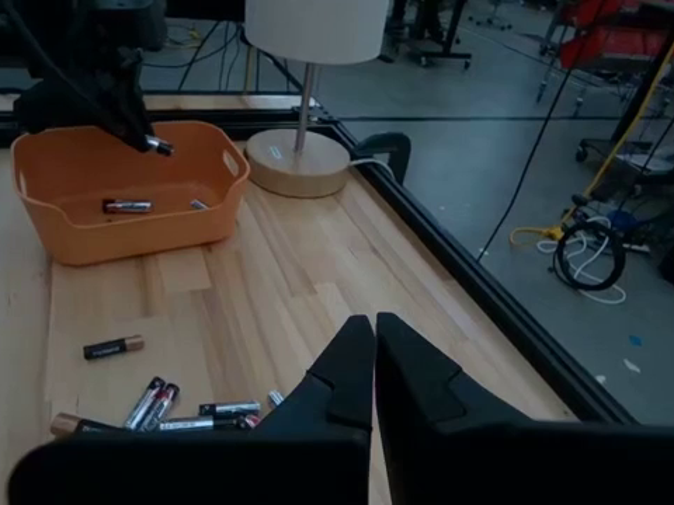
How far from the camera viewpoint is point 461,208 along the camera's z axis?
236.9cm

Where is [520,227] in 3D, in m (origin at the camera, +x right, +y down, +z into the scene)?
(0.908, -0.122, 2.302)

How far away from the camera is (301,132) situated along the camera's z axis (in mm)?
590

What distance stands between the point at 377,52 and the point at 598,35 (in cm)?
369.9

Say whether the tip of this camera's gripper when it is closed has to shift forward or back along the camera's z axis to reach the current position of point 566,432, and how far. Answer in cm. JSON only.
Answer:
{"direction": "back", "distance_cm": 7.3}

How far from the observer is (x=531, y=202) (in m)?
2.551

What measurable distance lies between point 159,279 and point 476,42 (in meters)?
5.705

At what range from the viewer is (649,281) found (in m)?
2.117

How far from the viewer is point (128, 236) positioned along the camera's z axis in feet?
1.337

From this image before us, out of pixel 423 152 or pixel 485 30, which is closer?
pixel 423 152

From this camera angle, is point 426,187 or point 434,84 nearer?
point 426,187

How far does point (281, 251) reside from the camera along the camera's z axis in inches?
19.03

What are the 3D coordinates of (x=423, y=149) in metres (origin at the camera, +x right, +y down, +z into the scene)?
(0.536, -0.645, 2.877)

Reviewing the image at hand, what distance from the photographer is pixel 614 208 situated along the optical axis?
2.540 meters

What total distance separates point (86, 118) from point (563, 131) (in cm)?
380.7

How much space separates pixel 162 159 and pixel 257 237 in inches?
5.85

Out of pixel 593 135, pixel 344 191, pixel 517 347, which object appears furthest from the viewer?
pixel 593 135

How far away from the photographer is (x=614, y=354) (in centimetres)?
168.6

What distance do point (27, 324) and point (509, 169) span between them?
2.888m

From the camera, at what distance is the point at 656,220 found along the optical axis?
2398 mm

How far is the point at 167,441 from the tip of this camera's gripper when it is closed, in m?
0.077

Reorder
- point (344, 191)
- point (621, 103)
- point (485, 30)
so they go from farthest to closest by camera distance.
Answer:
1. point (485, 30)
2. point (621, 103)
3. point (344, 191)

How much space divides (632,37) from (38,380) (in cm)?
426.7

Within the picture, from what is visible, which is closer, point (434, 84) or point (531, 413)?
point (531, 413)

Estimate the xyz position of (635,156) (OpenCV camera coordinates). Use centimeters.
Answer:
(181.2, -58.5, 283.2)

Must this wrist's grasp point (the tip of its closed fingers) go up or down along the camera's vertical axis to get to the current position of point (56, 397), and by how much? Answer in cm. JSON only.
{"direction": "down", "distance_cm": 8.3}

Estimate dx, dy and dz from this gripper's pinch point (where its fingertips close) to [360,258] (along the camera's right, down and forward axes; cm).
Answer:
(1.9, -1.2, 38.9)
